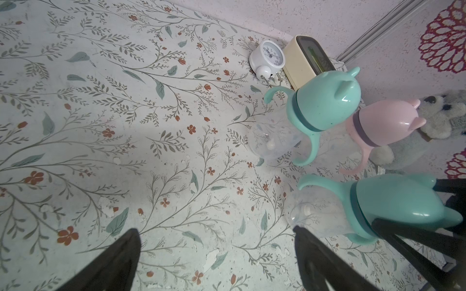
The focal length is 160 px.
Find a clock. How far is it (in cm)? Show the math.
Pixel: (267, 57)
Edges: (254, 50), (278, 71)
Size in the image = sqrt((278 - 254)**2 + (71 - 50)**2) = 32 px
True size ~ 7.4 cm
Depth = focal length * true size / size in the image = 160 * 7.4 / 32 = 37.0 cm
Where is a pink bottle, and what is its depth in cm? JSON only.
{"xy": [387, 120], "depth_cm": 25.3}
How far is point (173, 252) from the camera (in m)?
0.214
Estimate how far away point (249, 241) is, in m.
0.257
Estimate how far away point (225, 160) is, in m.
0.292
